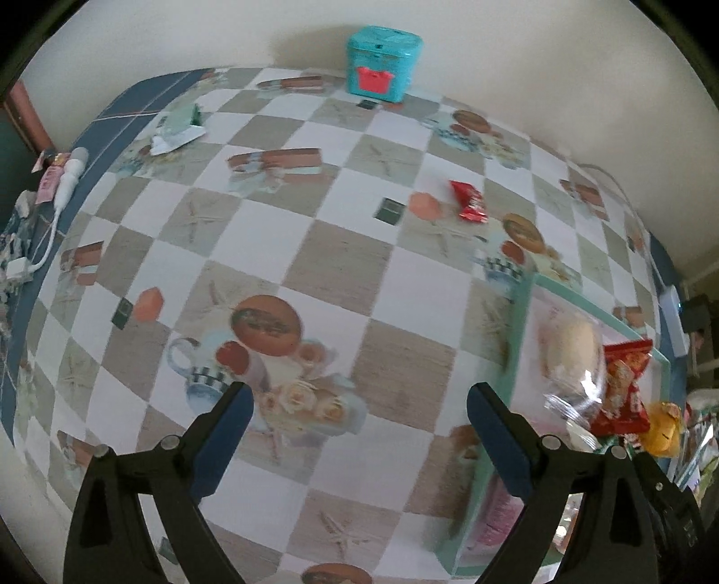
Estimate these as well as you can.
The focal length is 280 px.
Q: Please tell me whether point (136, 383) or point (541, 262) is farther from the camera.
A: Point (541, 262)
Q: I'm checking: point (524, 168) further than 59 centimeters from the camera? Answer yes or no.
A: No
Q: What depth does the camera see point (408, 537) at? [centimetres]
A: Approximately 14.3 centimeters
Q: Point (306, 406) is how far from the camera? [centimetres]
A: Approximately 16.6 centimeters
Q: Less than 10 centimeters between the lens and point (406, 422)? Answer yes or no.
A: No
Q: how far is point (524, 168) from point (408, 537) in real life
[centimetres]
A: Approximately 38.7 centimeters
